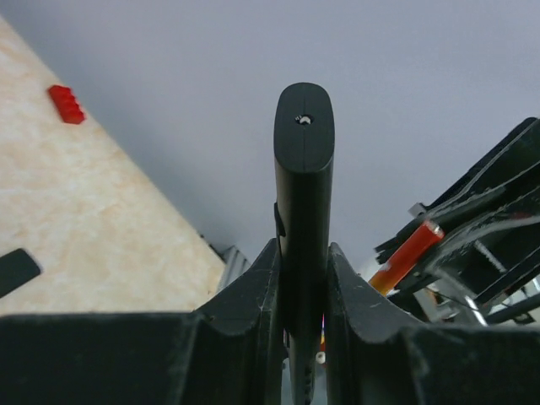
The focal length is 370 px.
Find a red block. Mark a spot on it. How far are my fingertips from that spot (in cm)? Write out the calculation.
Where the fingertips would meet: pixel (303, 250), depth ≈ 14.9 cm
Red block: pixel (62, 96), depth ≈ 60.7 cm
Ahead = object depth - fingertip depth = 60.7 - 14.9 = 45.8 cm
Right of the fingertips ≈ -40.5 cm
Down from the fingertips ≈ -19.8 cm
Distance = √(ahead² + right² + down²) = √(45.8² + (-40.5)² + (-19.8)²) = 64.3 cm
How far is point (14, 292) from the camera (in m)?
0.406
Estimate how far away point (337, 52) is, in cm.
68.1
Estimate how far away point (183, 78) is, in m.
0.714
